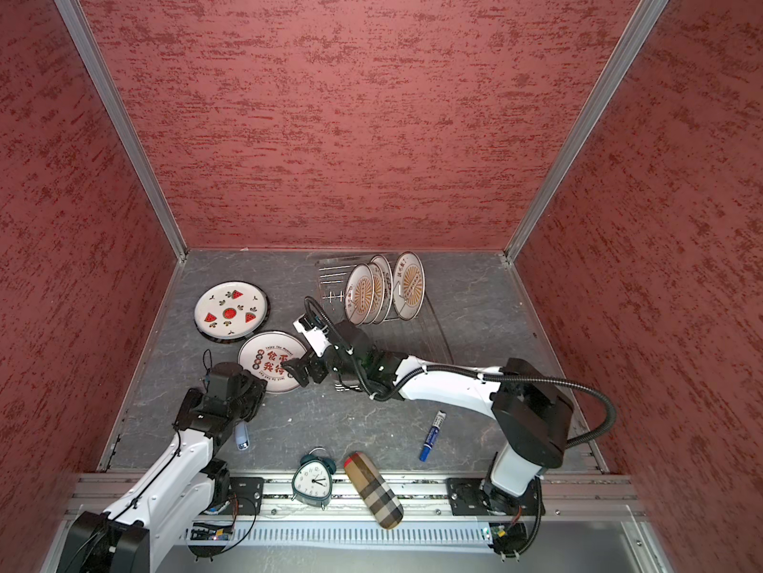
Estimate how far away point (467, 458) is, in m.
0.810
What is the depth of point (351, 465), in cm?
76.9
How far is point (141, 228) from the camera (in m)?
1.027
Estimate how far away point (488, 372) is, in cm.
50.9
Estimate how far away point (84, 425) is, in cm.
78.7
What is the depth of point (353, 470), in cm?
77.1
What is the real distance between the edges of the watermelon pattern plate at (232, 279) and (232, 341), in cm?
21.6
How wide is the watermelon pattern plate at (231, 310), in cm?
22.1
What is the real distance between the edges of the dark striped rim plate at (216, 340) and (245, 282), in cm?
21.5
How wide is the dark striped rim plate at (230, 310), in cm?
23.1
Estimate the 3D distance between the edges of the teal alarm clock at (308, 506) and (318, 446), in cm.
12.4
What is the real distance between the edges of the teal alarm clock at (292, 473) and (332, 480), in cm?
8.7
